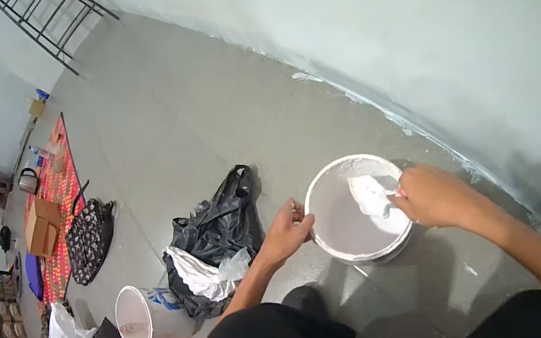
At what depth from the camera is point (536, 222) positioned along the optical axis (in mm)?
420

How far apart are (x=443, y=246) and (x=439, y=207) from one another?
346 millimetres

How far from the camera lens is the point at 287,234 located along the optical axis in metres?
0.42

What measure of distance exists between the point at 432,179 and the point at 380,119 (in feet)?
1.44

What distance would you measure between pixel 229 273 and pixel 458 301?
1.744 ft

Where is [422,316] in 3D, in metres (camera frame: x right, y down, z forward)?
(0.322, 0.319, 0.483)

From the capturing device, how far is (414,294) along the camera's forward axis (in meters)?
0.51

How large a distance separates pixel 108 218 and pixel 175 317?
1.997 feet

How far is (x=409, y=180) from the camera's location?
292mm

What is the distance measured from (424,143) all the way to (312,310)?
474 mm

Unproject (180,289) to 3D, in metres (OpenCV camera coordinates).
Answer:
(-0.273, 0.330, 0.728)

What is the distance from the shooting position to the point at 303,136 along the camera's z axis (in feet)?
2.50

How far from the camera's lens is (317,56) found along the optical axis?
0.72 m

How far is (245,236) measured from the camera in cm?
68.7

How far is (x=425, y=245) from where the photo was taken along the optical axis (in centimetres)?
52.7

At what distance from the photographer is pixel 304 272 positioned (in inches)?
25.09

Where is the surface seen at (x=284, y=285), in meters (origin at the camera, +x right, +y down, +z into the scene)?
(0.026, 0.279, 0.639)
